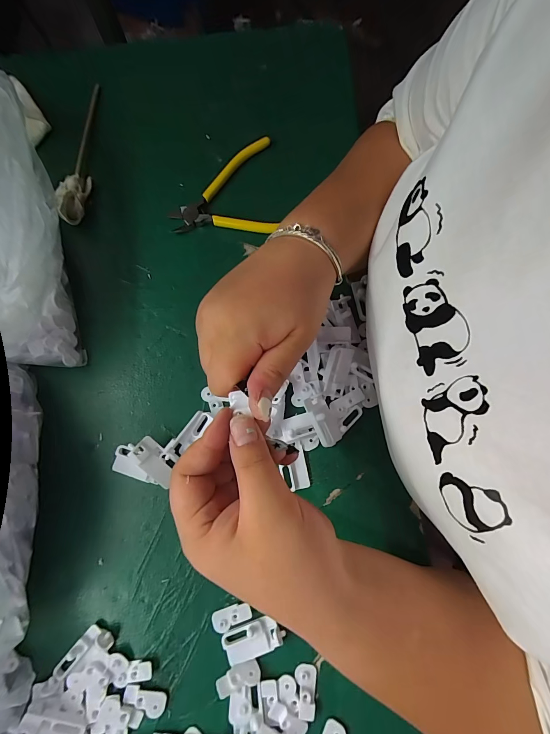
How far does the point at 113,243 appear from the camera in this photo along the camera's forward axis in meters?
0.350

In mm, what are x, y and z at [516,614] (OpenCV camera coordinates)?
(125, 128, 163)

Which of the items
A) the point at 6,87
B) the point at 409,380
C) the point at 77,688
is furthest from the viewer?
the point at 6,87

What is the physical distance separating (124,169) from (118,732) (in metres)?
0.523

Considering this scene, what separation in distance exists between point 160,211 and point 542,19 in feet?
1.043

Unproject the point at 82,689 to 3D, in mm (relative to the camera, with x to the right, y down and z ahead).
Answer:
(-155, 259, 253)

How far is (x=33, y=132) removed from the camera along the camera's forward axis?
0.371m

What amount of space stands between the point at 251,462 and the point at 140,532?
0.622 feet

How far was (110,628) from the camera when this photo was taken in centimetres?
27.0

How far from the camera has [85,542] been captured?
28.7 cm

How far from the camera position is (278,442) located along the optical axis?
0.191 metres

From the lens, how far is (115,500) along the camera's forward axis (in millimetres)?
294

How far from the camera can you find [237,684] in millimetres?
249

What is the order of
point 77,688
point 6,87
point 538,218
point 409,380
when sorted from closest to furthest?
point 538,218 < point 409,380 < point 77,688 < point 6,87

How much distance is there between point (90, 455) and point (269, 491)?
0.222m

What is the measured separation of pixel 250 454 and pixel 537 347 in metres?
0.159

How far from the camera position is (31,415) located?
0.290m

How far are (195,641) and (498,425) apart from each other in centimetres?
28.9

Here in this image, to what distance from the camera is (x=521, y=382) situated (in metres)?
0.167

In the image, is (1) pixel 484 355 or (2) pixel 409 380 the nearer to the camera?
(1) pixel 484 355

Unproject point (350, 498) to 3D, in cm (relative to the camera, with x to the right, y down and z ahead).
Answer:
(7.0, 12.1, 29.2)

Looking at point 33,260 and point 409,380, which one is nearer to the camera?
point 409,380

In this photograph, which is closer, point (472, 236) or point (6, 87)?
point (472, 236)
